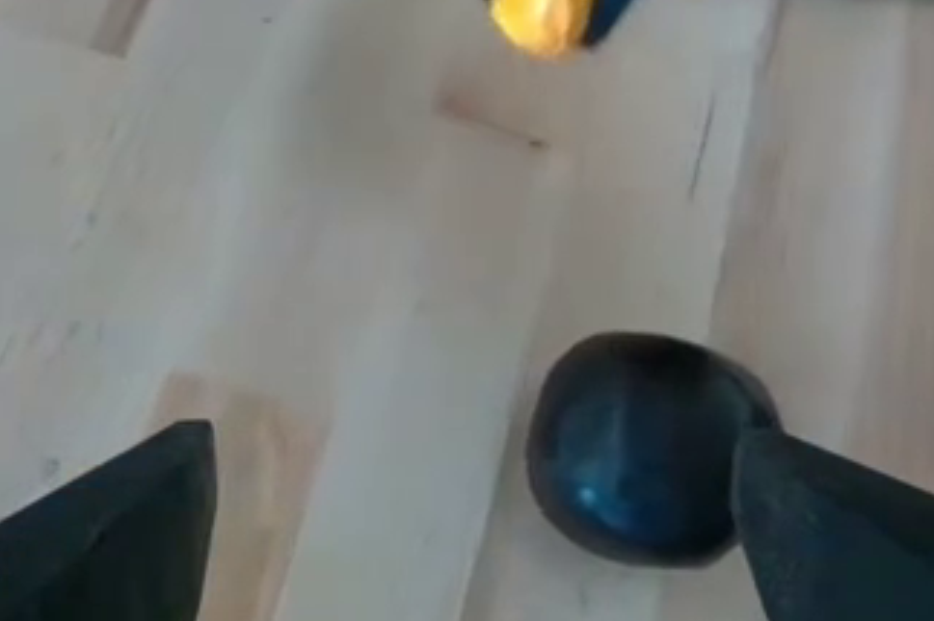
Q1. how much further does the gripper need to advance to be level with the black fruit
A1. About 3 inches

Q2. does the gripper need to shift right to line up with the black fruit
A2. Yes

